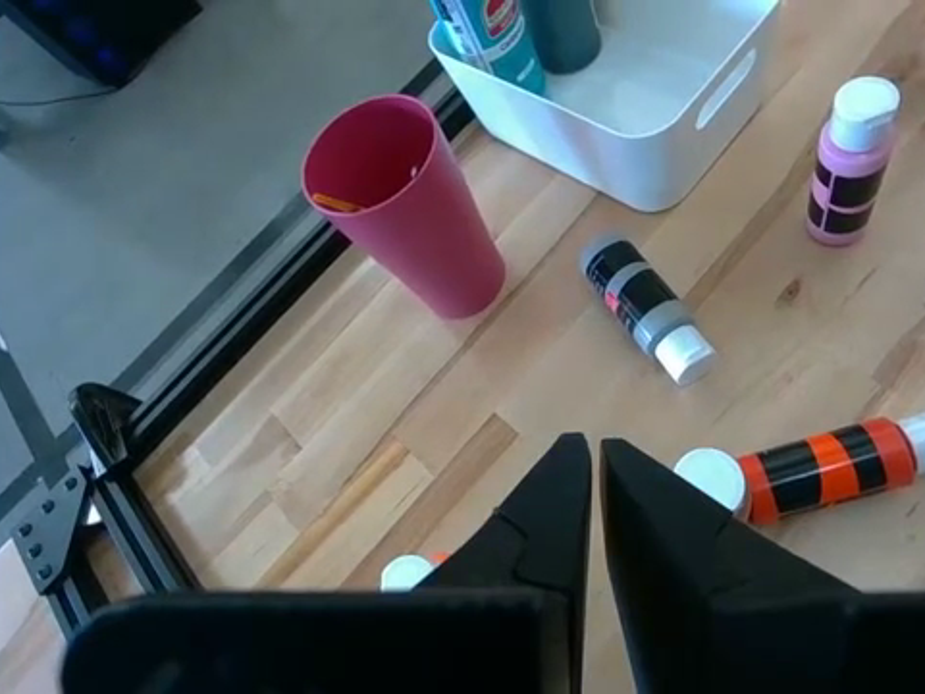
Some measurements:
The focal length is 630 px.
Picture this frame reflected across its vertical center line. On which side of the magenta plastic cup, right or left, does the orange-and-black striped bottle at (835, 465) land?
left
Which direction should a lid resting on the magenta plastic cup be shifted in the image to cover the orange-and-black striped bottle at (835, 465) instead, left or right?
right
